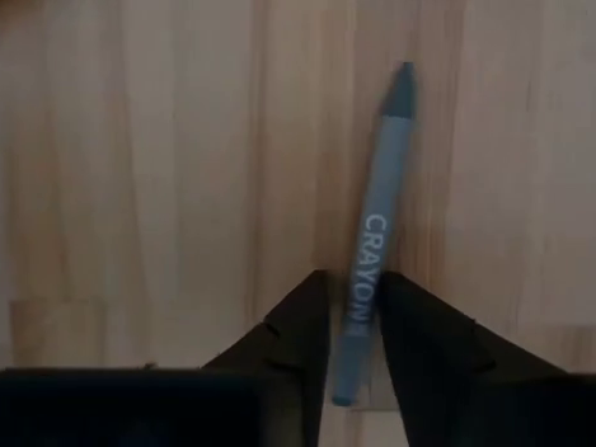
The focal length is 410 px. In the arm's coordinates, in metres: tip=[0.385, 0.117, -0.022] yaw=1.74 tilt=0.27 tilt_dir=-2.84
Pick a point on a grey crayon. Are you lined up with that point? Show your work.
Grey crayon: at (375, 219)
Going straight down, the gripper lands at: (362, 293)
Gap right in the picture ≈ 0.002 m
Gap up in the picture ≈ 0.021 m
Picture right, in the arm's axes = (cos(yaw), sin(yaw)) = (cos(1.74), sin(1.74)) = (-0.168, 0.986)
Picture up, in the arm's axes = (-sin(yaw), cos(yaw)) = (-0.986, -0.168)
Move = gap right * picture right + gap up * picture up = 0.002 * (-0.168, 0.986) + 0.021 * (-0.986, -0.168) = (-0.021, -0.002) m
Goal = tip + move = (0.385, 0.117) + (-0.021, -0.002) = (0.364, 0.115) m
Length of the move = sqrt((-0.021)^2 + (-0.002)^2) = 0.021 m
Lined up (within 0.02 m)? 0.021 >= 0.02, so no
